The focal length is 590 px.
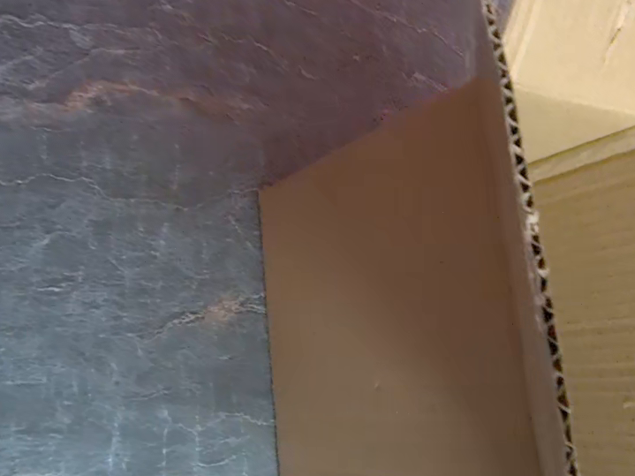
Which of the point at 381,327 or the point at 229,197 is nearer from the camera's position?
the point at 381,327

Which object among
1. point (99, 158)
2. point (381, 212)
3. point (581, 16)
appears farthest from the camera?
point (99, 158)

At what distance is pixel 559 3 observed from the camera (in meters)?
0.193

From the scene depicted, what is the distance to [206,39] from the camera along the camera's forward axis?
33.0 cm

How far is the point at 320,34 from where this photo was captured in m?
0.372

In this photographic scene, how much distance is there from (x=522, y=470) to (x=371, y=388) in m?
0.077

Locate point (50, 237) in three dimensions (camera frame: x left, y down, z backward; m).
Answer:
(0.109, -0.002, -0.276)

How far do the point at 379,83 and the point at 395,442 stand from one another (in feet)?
0.759

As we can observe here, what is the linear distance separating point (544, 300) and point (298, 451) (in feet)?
0.647

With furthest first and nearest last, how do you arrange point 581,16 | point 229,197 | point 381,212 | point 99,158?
point 229,197 → point 99,158 → point 381,212 → point 581,16

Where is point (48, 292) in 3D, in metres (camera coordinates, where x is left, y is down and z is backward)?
(0.108, 0.019, -0.273)

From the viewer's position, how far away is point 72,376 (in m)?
0.273

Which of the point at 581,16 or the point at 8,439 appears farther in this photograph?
the point at 8,439

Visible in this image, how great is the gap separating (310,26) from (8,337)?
0.731 ft

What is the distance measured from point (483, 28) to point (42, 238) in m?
0.210

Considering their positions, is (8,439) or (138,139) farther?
(138,139)

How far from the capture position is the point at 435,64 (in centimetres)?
42.5

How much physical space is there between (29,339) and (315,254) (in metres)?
0.118

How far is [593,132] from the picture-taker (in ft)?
0.879

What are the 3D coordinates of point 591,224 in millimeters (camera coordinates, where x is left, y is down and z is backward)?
(-142, -6, -289)

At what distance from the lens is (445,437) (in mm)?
212

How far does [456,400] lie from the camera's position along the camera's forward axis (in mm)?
207

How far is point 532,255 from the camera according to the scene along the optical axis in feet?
0.408
